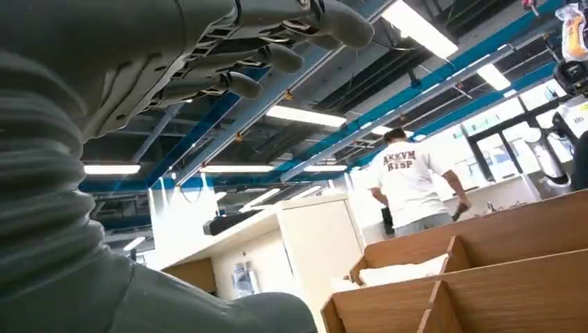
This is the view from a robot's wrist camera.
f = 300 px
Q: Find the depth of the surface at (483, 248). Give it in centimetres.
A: 21.5
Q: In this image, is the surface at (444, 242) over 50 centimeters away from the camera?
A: no
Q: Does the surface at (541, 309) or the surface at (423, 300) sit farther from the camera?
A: surface at (423, 300)
